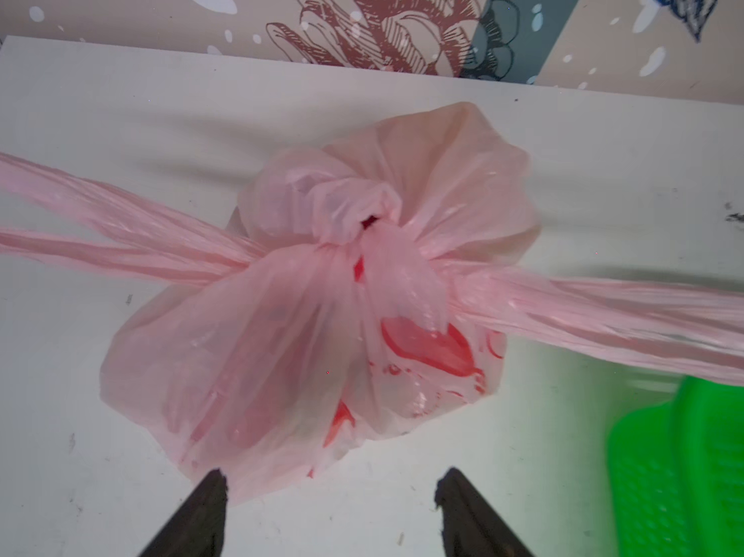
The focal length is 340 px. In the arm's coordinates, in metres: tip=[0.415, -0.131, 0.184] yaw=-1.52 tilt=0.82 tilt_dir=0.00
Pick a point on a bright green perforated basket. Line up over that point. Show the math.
Bright green perforated basket: at (709, 457)
Spot straight below the gripper: (317, 448)
Error right in the picture: about 0.200 m
Error up in the picture: about 0.001 m
Picture right, in the arm's axes = (cos(yaw), sin(yaw)) = (cos(-1.52), sin(-1.52)) = (0.051, -0.999)
Picture up, in the arm's axes = (-sin(yaw), cos(yaw)) = (0.999, 0.051)
Move = error right * picture right + error up * picture up = 0.200 * (0.051, -0.999) + 0.001 * (0.999, 0.051) = (0.011, -0.200) m
Goal = tip + move = (0.415, -0.131) + (0.011, -0.200) = (0.426, -0.331) m
Length of the move = sqrt(0.011^2 + (-0.200)^2) = 0.200 m
Lined up before the move (within 0.02 m)? 0.200 >= 0.02, so no
